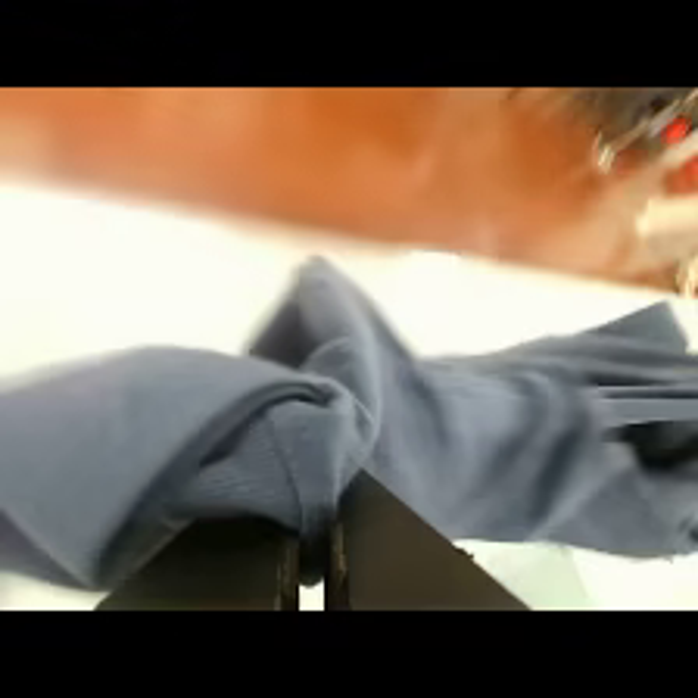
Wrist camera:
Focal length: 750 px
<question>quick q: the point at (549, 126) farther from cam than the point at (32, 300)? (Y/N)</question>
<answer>Y.</answer>
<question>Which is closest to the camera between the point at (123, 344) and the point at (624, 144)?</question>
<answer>The point at (123, 344).</answer>
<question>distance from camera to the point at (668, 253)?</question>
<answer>~3.52 m.</answer>
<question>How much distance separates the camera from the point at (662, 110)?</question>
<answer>~3.61 m.</answer>
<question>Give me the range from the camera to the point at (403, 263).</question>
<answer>~1.05 m.</answer>
